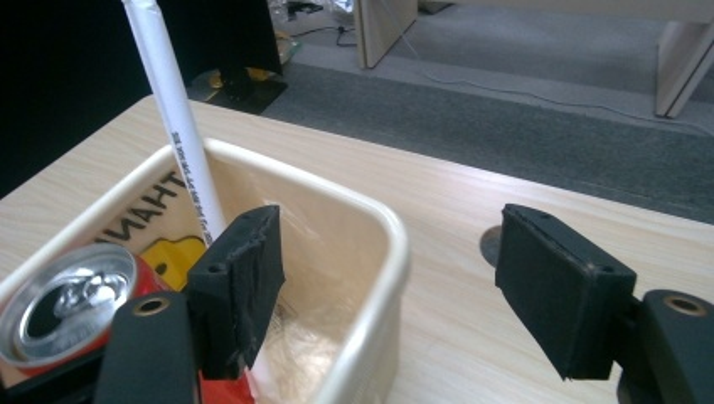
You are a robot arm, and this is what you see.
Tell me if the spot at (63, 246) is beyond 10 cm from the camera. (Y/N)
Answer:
Y
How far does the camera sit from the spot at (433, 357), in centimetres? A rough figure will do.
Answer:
26 cm
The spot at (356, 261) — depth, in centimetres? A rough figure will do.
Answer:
21 cm
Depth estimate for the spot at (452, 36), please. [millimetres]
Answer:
1872 mm
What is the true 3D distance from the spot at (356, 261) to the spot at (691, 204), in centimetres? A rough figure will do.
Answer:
132 cm
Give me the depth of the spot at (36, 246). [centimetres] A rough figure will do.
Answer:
38 cm
